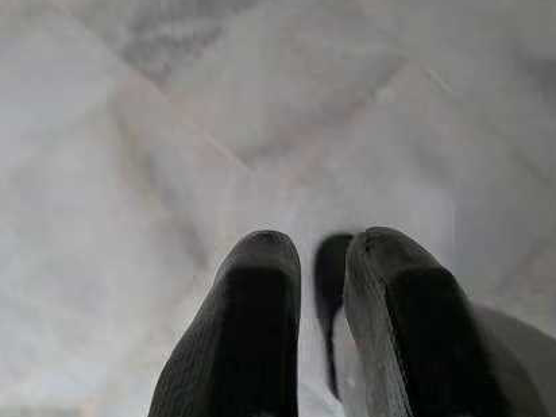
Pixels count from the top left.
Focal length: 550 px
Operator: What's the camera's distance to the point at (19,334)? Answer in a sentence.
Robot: The estimated depth of the point at (19,334) from the camera is 706 mm.
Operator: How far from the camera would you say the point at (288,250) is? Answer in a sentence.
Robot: Looking through the camera, the point at (288,250) is about 90 mm away.
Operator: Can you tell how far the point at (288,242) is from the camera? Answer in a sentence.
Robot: From the lens, the point at (288,242) is about 93 mm away.
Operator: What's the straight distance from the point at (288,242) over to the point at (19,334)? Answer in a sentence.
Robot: The point at (288,242) and the point at (19,334) are 715 mm apart.
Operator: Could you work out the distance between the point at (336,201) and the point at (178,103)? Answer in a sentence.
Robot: Measured point to point, the point at (336,201) and the point at (178,103) are 241 mm apart.
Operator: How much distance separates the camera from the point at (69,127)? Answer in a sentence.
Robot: Seen from the camera, the point at (69,127) lies at a depth of 724 mm.
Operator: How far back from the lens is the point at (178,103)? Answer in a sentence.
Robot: Measured from the camera, the point at (178,103) is 715 mm away.
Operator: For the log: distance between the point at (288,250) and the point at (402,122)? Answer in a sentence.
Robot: The actual distance between the point at (288,250) and the point at (402,122) is close to 630 mm.
